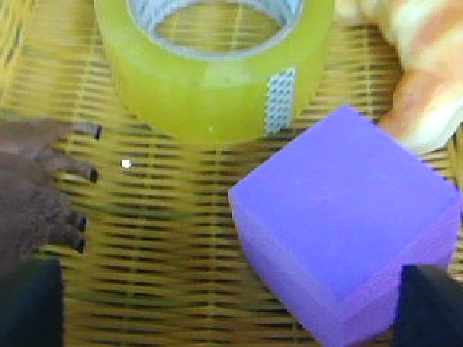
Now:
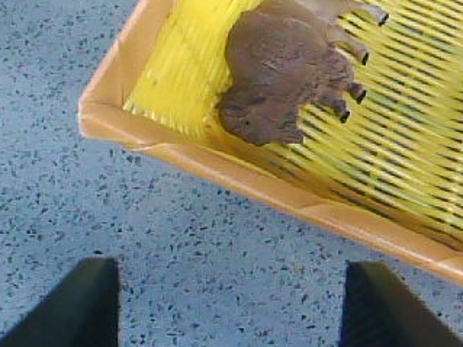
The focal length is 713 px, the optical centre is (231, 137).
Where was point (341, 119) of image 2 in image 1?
[78, 249]
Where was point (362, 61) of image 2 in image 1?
[91, 179]
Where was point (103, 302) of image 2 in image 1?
on the gripper
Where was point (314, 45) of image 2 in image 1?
[15, 193]
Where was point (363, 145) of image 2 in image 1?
[113, 265]
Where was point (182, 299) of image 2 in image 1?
out of view
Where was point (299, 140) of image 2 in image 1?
hidden
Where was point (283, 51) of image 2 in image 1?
out of view
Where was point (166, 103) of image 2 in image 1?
out of view
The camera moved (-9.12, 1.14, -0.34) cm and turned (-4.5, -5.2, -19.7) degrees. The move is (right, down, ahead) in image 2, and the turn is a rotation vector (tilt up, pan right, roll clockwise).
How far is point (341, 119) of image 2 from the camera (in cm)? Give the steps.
In image 1: (78, 249)
Lens distortion: small
Corrected for the turn = (78, 249) rotated by (4.5, 5.2, 19.7) degrees = (126, 146)
Disparity in x = 126 - 341 = -215 px
Pixels from centre = 126 - 231 = -105 px
Depth = (focal length * move right - pixels from centre * move ahead) / disparity = (713 * (-9.12) - (-105) * (-0.34)) / (-215) = (-6502.56 - 35.7) / (-215) = -6538.26 / (-215) = 30.4 cm
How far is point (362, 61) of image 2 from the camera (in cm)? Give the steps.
In image 1: (91, 179)
Lens distortion: small
Corrected for the turn = (91, 179) rotated by (4.5, 5.2, 19.7) degrees = (160, 86)
Disparity in x = 160 - 362 = -202 px
Pixels from centre = 160 - 231 = -71 px
Depth = (focal length * move right - pixels from centre * move ahead) / disparity = (713 * (-9.12) - (-71) * (-0.34)) / (-202) = (-6502.56 - 24.14) / (-202) = -6526.7 / (-202) = 32.3 cm
